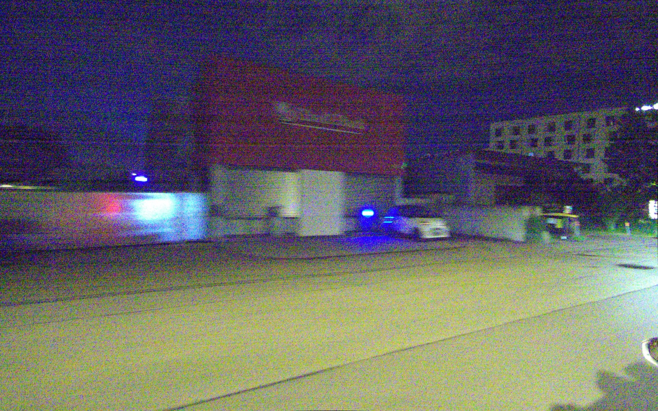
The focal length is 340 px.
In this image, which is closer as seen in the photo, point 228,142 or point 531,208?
point 228,142

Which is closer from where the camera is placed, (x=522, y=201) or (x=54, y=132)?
(x=522, y=201)

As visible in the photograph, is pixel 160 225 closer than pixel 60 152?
Yes

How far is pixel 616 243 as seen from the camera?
15404 millimetres

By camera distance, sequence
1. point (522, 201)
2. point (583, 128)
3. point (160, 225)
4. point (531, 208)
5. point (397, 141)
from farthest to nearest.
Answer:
point (583, 128) → point (522, 201) → point (397, 141) → point (531, 208) → point (160, 225)

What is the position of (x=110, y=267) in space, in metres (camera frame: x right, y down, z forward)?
(-5.04, 1.31, 7.71)

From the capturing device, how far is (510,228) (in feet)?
53.8

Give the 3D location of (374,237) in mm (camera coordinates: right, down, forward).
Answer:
(1905, 1245, 15014)

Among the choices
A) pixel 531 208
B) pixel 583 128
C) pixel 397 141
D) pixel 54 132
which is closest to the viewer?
pixel 531 208

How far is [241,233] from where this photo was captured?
47.7ft

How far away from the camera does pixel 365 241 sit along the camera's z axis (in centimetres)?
1343

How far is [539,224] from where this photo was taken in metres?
15.7

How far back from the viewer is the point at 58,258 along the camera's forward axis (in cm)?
894

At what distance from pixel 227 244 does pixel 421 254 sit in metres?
6.59

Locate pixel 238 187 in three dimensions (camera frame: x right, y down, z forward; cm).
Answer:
(-394, -83, 1427)

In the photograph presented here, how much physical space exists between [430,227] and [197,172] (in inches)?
463

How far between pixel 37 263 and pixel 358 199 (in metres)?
12.7

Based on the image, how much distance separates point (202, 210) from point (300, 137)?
5.26 meters

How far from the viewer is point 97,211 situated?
11820 mm

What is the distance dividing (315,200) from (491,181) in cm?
2164

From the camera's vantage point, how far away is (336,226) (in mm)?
16635

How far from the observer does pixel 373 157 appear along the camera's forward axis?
17.5 meters

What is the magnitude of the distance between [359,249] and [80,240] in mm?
9605
